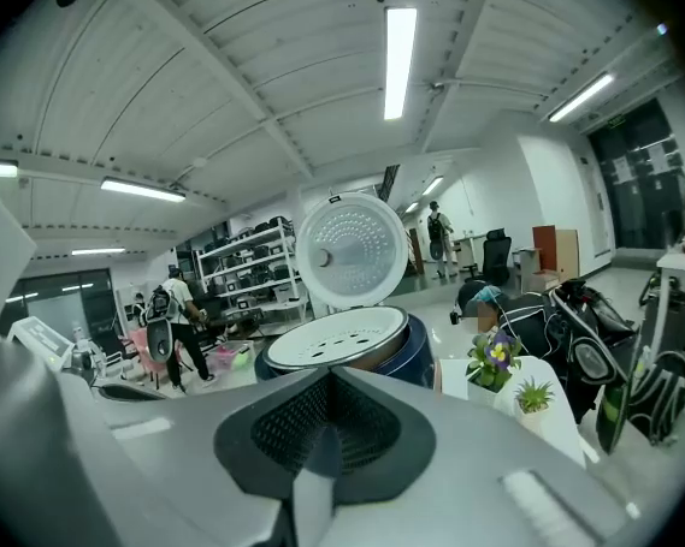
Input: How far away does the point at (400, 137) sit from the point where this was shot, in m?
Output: about 2.537m
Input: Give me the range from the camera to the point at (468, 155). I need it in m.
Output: about 2.935m
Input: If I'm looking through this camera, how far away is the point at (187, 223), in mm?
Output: about 3444mm
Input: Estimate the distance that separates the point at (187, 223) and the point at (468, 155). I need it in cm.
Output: about 639.5cm
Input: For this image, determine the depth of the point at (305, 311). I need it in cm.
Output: about 290.2cm
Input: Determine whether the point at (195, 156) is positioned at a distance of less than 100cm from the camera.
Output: no
